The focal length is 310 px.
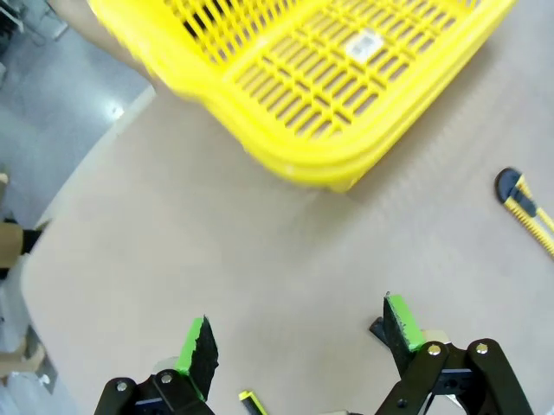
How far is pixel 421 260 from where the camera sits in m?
0.254

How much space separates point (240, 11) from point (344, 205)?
8.77 inches

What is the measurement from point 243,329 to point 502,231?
0.263 m

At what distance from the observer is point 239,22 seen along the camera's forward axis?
0.950 ft

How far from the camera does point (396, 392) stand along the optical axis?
0.233 feet

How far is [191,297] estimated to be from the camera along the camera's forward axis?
0.296m

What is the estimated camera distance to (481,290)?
236 millimetres

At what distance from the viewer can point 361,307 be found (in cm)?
26.0

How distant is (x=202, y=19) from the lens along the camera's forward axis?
0.844ft

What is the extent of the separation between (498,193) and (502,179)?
14 mm

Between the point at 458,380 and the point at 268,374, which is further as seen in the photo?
the point at 268,374

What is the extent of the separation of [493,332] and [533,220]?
0.367 feet

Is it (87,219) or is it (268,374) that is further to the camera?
(87,219)

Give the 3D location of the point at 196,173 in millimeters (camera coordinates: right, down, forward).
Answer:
(-81, -37, 317)

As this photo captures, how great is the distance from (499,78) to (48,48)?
3.111 metres

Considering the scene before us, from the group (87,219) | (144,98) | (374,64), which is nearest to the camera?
(374,64)

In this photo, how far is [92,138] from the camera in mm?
1565

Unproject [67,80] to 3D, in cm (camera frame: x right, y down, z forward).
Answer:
(-148.4, -91.9, 176.3)

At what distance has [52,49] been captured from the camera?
6.395 feet

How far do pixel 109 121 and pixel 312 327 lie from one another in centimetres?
172.2

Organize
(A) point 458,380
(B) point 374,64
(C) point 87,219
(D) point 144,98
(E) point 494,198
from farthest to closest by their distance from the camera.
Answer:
(D) point 144,98, (C) point 87,219, (B) point 374,64, (E) point 494,198, (A) point 458,380

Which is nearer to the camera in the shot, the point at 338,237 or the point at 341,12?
the point at 338,237

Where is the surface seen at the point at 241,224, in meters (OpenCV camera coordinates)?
(-0.032, 0.015, 0.297)
